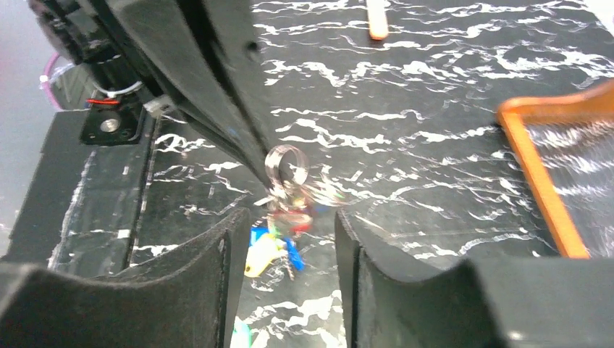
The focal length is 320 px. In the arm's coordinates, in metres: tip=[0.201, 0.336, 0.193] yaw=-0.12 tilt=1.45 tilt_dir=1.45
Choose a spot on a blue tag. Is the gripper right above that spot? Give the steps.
Blue tag: at (295, 257)
Where the gripper would land: (296, 297)
Offset right in the picture ≈ 0.000 m
Offset up in the picture ≈ 0.037 m
Picture right, in the arm's axes = (cos(yaw), sin(yaw)) = (cos(-0.12), sin(-0.12)) = (0.993, -0.120)
Picture up, in the arm's axes = (-sin(yaw), cos(yaw)) = (0.120, 0.993)
Move = offset right × picture right + offset up × picture up = 0.000 × (0.993, -0.120) + 0.037 × (0.120, 0.993) = (0.004, 0.037) m
New position = tip + move = (0.201, 0.336) + (0.004, 0.037) = (0.205, 0.373) m
Distance to move = √(0.004² + 0.037²) = 0.037 m
Lined up (within 0.02 m)? 0.037 ≥ 0.02, so no
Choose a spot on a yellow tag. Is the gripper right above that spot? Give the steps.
Yellow tag: at (263, 251)
Where the gripper would land: (296, 297)
Offset right in the picture ≈ -0.033 m
Offset up in the picture ≈ 0.043 m
Picture right, in the arm's axes = (cos(yaw), sin(yaw)) = (cos(-0.12), sin(-0.12)) = (0.993, -0.120)
Picture up, in the arm's axes = (-sin(yaw), cos(yaw)) = (0.120, 0.993)
Move = offset right × picture right + offset up × picture up = -0.033 × (0.993, -0.120) + 0.043 × (0.120, 0.993) = (-0.028, 0.047) m
New position = tip + move = (0.201, 0.336) + (-0.028, 0.047) = (0.173, 0.383) m
Distance to move = √((-0.028)² + 0.047²) = 0.055 m
Lined up (within 0.02 m)? 0.055 ≥ 0.02, so no
